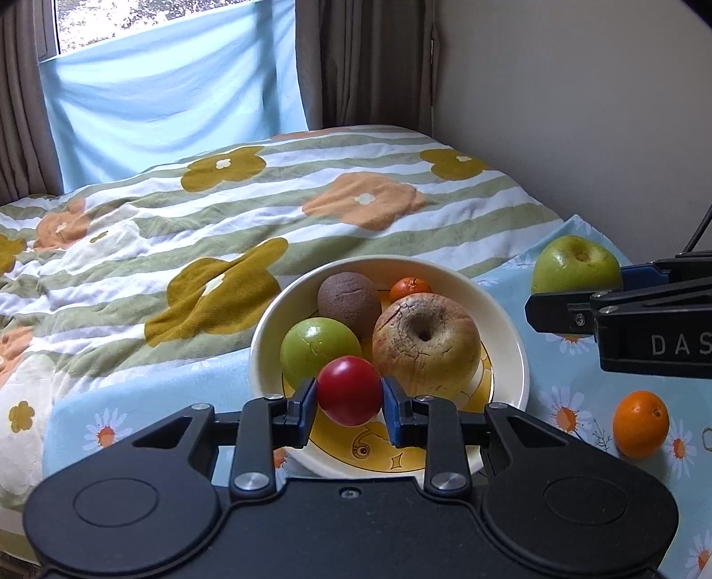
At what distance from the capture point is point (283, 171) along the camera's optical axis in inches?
34.74

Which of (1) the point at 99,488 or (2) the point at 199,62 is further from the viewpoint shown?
(2) the point at 199,62

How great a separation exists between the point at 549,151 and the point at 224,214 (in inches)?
37.45

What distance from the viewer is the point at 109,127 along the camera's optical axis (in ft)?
3.21

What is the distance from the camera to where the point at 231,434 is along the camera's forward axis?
0.307 ft

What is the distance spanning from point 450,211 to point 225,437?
0.74 metres

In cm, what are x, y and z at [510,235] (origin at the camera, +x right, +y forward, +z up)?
(33.2, 66.0, 12.0)

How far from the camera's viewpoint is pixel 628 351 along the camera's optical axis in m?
0.07

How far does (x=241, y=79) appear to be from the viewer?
1137mm

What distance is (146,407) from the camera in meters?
0.22

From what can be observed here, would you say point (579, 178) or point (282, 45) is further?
point (282, 45)

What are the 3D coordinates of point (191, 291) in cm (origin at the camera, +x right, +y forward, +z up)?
(-30.5, 56.9, -0.1)

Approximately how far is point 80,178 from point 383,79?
1.39m

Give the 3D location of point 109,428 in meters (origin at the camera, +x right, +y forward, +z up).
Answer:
(-0.201, 0.199, -0.110)

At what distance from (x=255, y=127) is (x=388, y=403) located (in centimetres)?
147.0

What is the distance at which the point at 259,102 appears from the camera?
1241mm

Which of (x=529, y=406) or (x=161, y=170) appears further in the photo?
(x=161, y=170)

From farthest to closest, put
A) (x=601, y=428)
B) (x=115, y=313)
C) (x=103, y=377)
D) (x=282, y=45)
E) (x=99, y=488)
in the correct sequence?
1. (x=282, y=45)
2. (x=115, y=313)
3. (x=103, y=377)
4. (x=601, y=428)
5. (x=99, y=488)

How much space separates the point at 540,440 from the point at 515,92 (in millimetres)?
1154

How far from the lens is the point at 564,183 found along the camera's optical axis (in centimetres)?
83.4

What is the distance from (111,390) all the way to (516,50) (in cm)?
126.2

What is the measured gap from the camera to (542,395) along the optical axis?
0.23 m

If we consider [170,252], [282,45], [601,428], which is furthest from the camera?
[282,45]
